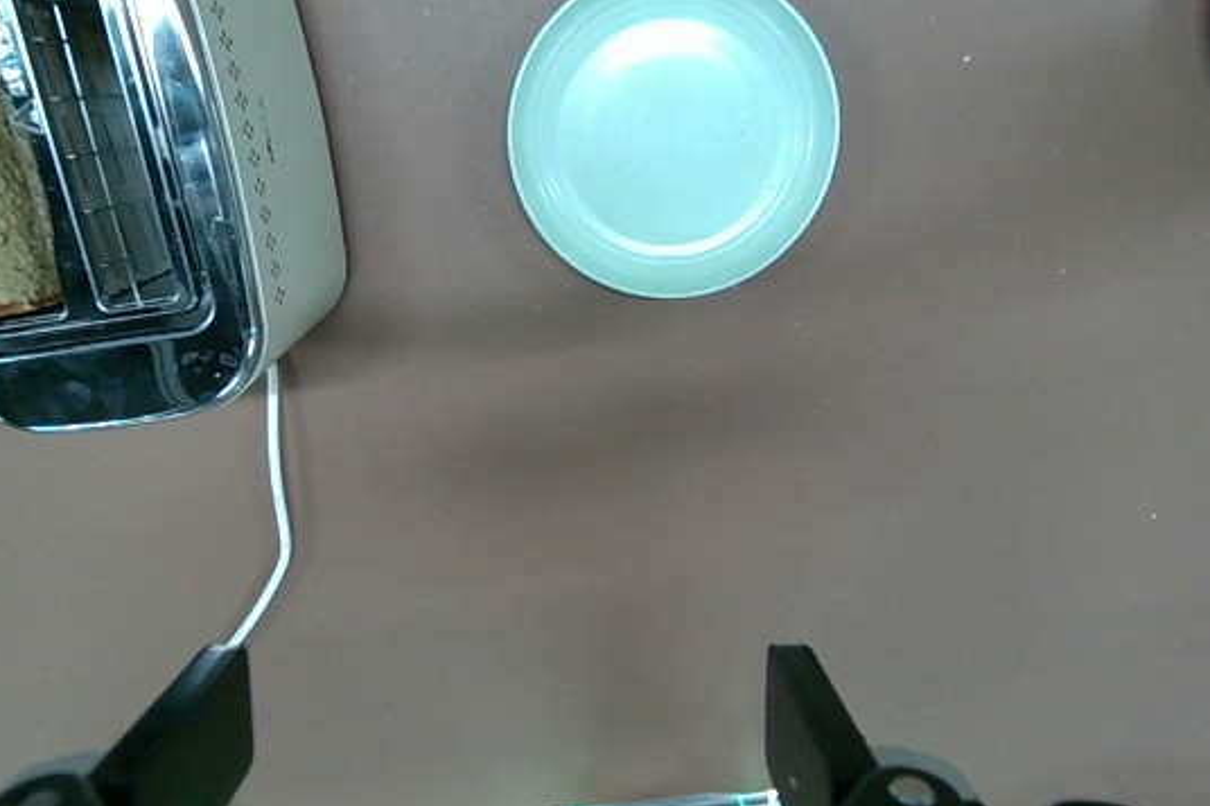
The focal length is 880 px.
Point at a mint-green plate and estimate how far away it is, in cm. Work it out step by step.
Pixel: (673, 107)
Edges: (509, 128), (838, 128)
Apparent size = 838 - 509 = 329 px
Real size: about 19.8 cm
Depth = focal length * real size / apparent size = 880 * 19.8 / 329 = 53.0 cm
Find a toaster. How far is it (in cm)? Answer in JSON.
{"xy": [132, 16], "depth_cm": 35.5}
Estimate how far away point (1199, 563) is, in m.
0.624
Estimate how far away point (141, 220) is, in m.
0.401
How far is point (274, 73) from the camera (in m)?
0.449
